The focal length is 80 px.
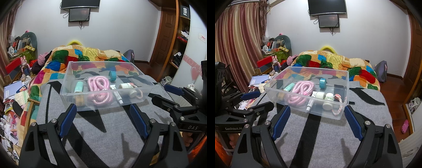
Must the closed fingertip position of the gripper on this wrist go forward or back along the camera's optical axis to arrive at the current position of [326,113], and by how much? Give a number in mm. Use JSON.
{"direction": "forward", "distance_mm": 63}

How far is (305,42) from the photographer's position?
1596mm

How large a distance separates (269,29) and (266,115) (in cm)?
232.8

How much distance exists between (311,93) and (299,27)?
1.757m

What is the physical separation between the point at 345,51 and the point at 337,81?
1478mm

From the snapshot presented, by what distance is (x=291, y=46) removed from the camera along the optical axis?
160.9 centimetres

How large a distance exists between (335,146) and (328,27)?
5.508 feet

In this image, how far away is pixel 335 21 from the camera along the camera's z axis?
110.2 cm

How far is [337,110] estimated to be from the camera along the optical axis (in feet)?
0.573

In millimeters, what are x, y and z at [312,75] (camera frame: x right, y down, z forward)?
(-17, -41, 321)

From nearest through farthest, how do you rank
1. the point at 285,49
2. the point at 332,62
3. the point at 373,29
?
the point at 332,62 → the point at 373,29 → the point at 285,49

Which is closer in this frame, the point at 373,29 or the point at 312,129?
the point at 312,129

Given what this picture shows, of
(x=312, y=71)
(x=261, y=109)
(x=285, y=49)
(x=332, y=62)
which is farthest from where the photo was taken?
(x=285, y=49)

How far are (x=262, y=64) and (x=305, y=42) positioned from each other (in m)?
1.049

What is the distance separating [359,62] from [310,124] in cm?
78.2

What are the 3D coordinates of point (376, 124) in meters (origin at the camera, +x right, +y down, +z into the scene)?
(0.166, 0.109, 0.156)

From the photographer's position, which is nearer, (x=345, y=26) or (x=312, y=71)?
(x=312, y=71)

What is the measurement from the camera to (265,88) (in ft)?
0.722

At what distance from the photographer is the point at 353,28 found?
1.136 m

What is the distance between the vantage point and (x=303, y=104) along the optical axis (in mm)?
202

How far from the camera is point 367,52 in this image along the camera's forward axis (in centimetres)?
132.1

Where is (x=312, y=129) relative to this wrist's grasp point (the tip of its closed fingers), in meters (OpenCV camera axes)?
(-0.012, 0.074, 0.052)

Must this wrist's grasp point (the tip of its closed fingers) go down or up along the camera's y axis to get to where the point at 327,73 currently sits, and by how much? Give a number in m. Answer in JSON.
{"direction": "up", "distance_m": 0.084}

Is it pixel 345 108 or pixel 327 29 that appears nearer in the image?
pixel 345 108

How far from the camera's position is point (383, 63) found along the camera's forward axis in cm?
113.3

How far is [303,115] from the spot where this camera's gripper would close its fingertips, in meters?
0.110

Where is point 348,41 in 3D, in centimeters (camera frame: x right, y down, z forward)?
(63.5, -90.1, 133.6)
